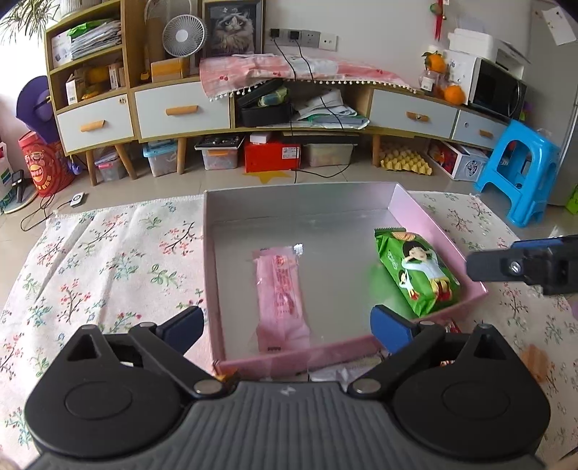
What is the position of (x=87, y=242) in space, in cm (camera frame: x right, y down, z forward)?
(-26.0, -0.4, 28.3)

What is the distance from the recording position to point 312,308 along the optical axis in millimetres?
238

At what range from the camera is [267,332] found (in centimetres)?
19.2

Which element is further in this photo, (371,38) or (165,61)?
(371,38)

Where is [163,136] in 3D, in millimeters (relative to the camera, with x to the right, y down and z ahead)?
(-481, -424, 912)

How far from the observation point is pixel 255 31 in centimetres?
88.0

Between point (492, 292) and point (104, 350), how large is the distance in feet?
1.214

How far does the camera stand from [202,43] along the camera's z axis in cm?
78.0

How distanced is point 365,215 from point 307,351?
0.234m

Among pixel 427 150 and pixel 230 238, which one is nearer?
pixel 230 238

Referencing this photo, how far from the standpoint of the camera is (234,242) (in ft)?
0.961

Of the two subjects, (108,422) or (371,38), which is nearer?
(108,422)

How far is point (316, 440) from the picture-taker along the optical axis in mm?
43

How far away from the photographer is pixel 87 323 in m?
0.199

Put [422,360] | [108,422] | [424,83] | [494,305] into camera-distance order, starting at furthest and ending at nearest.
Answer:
1. [424,83]
2. [494,305]
3. [422,360]
4. [108,422]

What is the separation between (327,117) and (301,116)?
10.1 cm

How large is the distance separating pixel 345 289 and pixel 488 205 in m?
1.252

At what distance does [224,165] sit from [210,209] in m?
0.853

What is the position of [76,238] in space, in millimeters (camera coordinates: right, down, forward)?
(-286, -9, 284)

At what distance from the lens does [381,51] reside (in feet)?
3.271

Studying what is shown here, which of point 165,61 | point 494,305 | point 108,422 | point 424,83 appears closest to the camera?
point 108,422

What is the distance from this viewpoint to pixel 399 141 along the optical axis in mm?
1312

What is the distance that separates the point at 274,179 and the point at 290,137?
0.598 ft
